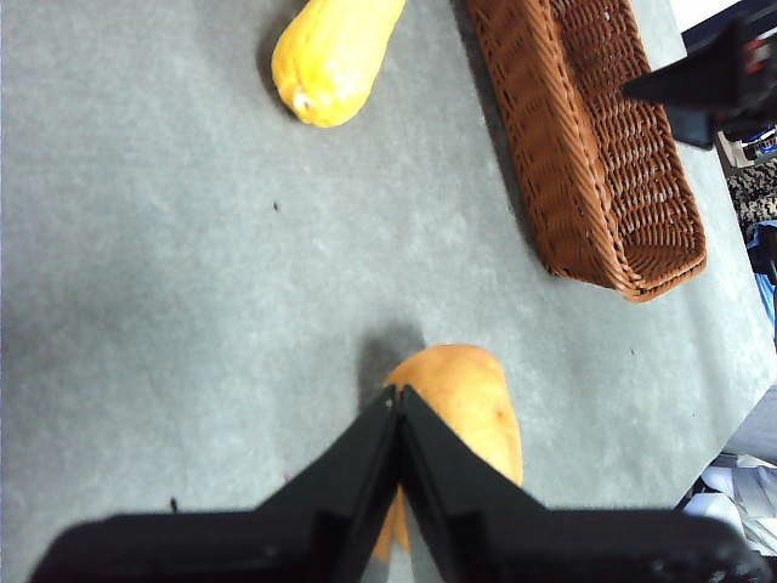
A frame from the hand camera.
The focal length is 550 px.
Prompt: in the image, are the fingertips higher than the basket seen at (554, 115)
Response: no

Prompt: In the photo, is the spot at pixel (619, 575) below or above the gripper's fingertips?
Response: below

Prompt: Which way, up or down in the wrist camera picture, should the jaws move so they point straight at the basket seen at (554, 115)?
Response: up

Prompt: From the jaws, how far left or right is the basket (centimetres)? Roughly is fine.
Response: right by 10 cm

